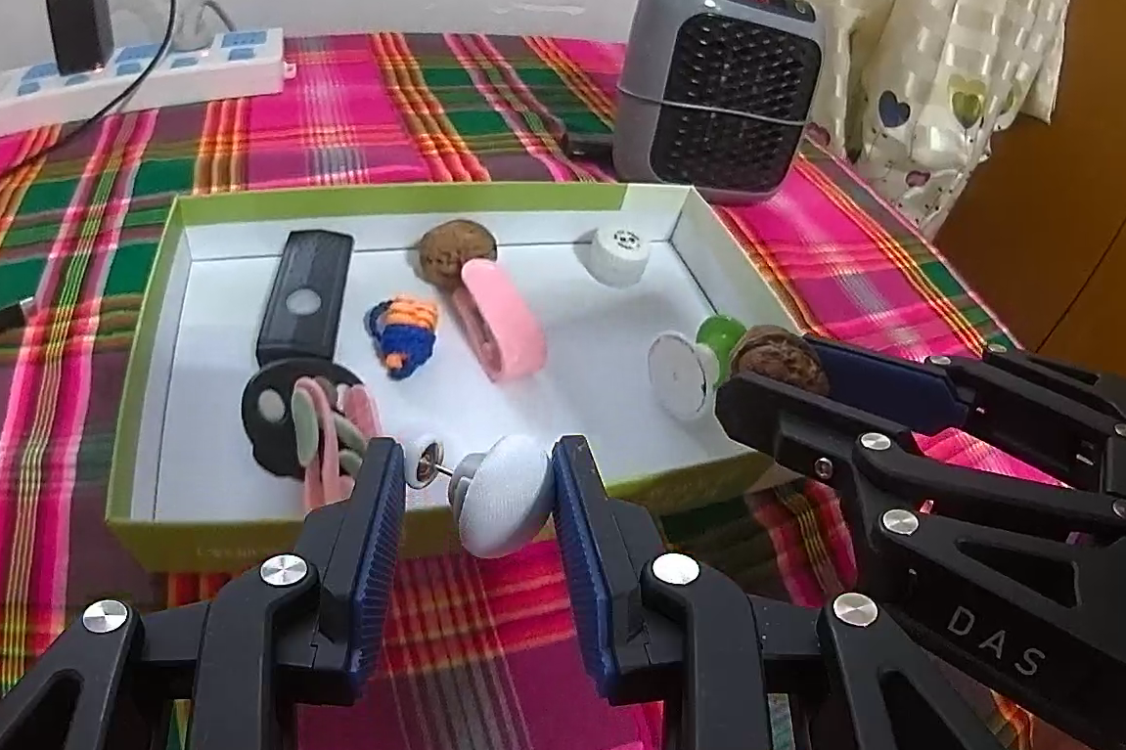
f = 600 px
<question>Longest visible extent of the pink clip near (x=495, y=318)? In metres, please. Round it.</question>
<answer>It's 0.05 m long.</answer>
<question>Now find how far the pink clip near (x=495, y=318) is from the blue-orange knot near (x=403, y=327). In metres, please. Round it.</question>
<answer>Estimated: 0.03 m.</answer>
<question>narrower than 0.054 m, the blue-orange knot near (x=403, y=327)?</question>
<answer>Yes</answer>
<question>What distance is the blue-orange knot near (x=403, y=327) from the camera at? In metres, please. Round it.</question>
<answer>I'd estimate 0.21 m.</answer>
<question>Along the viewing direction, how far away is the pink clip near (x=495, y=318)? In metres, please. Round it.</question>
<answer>It's 0.21 m away.</answer>
